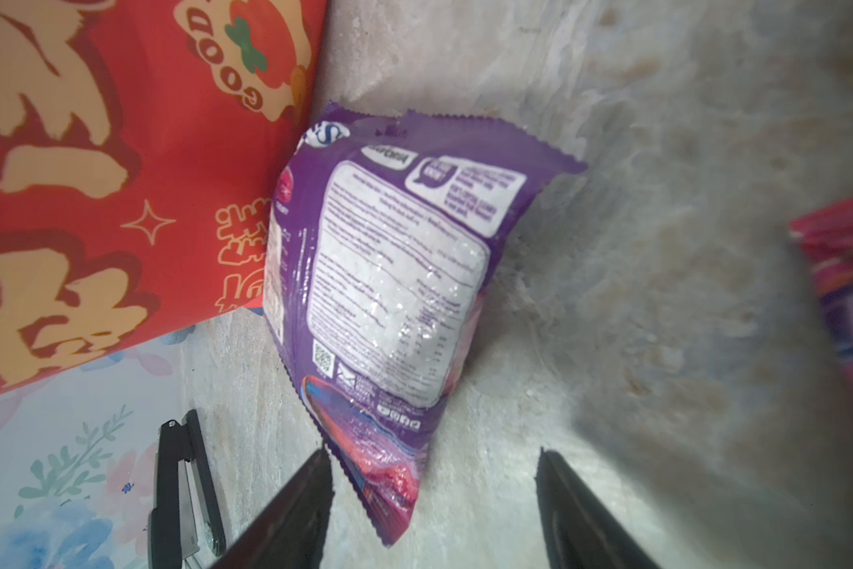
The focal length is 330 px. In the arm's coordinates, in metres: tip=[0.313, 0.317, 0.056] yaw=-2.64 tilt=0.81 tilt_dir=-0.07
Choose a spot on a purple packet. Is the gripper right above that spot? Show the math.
Purple packet: pixel (388, 274)
Where the gripper would land: (500, 420)
Offset right in the picture ≈ -0.012 m
Offset up in the picture ≈ 0.053 m
Picture right, in the arm's axes = (cos(yaw), sin(yaw)) = (cos(-2.64), sin(-2.64)) = (-0.877, -0.481)
Picture up, in the arm's axes = (-sin(yaw), cos(yaw)) = (0.481, -0.877)
Move = offset right * picture right + offset up * picture up = -0.012 * (-0.877, -0.481) + 0.053 * (0.481, -0.877) = (0.036, -0.041) m
New position = tip + move = (0.313, 0.317) + (0.036, -0.041) = (0.349, 0.276) m
Distance to move = sqrt(0.036^2 + (-0.041)^2) = 0.055 m
Lined up (within 0.02 m)? 0.055 >= 0.02, so no
